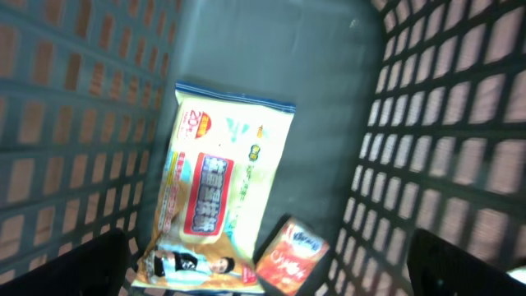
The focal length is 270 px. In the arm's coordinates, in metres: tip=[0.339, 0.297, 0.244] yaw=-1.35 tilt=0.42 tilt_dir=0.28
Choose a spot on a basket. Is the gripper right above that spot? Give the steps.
Basket: pixel (403, 160)
Spot straight below the gripper: (267, 170)
Gap right in the image ≈ 0.113 m
Gap up in the image ≈ 0.020 m
Image right, in the arm's axes = (cos(yaw), sin(yaw)) = (cos(-1.35), sin(-1.35)) = (0.219, -0.976)
Image up, in the arm's axes = (-sin(yaw), cos(yaw)) = (0.976, 0.219)
Move = gap right × image right + gap up × image up = 0.113 × (0.219, -0.976) + 0.020 × (0.976, 0.219) = (0.044, -0.106) m
Target = tip + move = (0.339, 0.297) + (0.044, -0.106) = (0.383, 0.191) m
Length of the move = √(0.044² + (-0.106)²) = 0.115 m
Lined up (within 0.02 m)? 0.115 ≥ 0.02, so no
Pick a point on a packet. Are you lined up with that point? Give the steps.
Packet: pixel (231, 127)
Spot straight below the gripper: (267, 170)
Gap right in the image ≈ -0.041 m
Gap up in the image ≈ 0.049 m
Image right, in the arm's axes = (cos(yaw), sin(yaw)) = (cos(-1.35), sin(-1.35)) = (0.219, -0.976)
Image up, in the arm's axes = (-sin(yaw), cos(yaw)) = (0.976, 0.219)
Move = gap right × image right + gap up × image up = -0.041 × (0.219, -0.976) + 0.049 × (0.976, 0.219) = (0.039, 0.051) m
Target = tip + move = (0.339, 0.297) + (0.039, 0.051) = (0.378, 0.348) m
Length of the move = √(0.039² + 0.051²) = 0.064 m
Lined up (within 0.02 m)? 0.064 ≥ 0.02, so no
